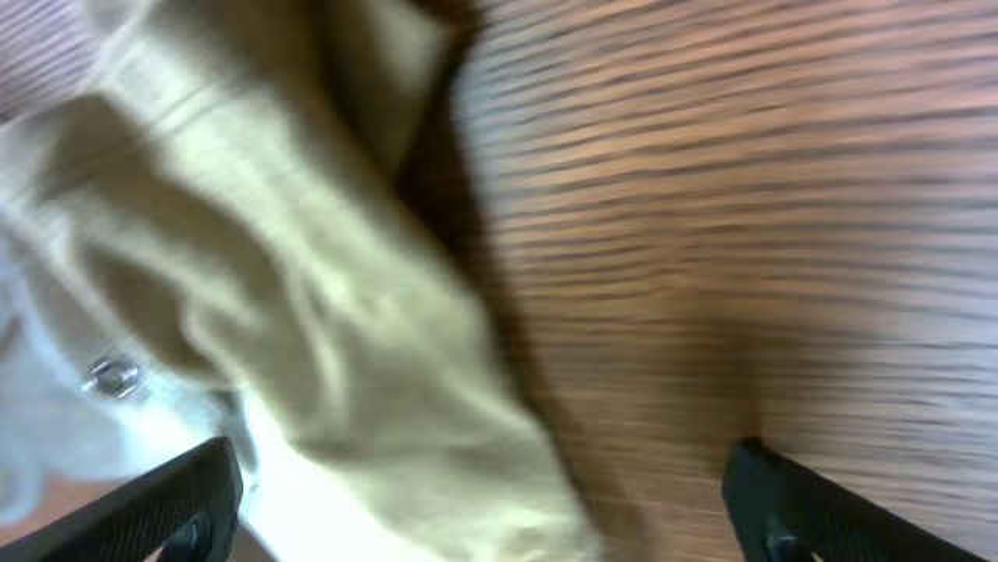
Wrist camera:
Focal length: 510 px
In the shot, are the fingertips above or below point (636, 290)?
Below.
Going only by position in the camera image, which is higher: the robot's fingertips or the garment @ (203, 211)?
The garment @ (203, 211).
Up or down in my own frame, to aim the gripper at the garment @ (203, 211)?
Up.
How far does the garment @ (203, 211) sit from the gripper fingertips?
About 7.3 cm.
